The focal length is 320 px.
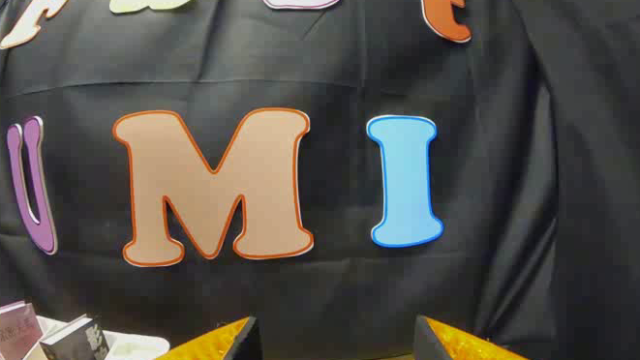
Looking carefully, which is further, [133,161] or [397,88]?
[397,88]

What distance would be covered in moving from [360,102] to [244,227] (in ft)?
1.20

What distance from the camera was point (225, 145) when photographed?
0.56 m

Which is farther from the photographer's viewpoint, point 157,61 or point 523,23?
point 523,23

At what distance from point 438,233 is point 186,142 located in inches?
21.57

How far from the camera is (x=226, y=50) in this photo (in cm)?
57.8

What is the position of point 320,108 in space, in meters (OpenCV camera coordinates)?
(0.001, -0.160, 0.596)

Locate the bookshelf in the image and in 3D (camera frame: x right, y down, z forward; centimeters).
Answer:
(134, 349), at (-32.7, 32.3, 37.9)

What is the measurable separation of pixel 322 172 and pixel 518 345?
2.349 ft

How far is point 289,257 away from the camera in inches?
22.07

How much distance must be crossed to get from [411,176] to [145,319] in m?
0.67

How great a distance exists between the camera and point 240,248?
544 millimetres

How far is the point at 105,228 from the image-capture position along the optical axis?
0.51 meters

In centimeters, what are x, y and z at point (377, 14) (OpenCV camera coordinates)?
(12.9, -45.4, 63.2)

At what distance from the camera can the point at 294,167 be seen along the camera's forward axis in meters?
0.58

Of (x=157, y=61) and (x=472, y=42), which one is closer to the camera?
(x=157, y=61)

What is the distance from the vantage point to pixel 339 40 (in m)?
0.61

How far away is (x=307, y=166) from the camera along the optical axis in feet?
1.91
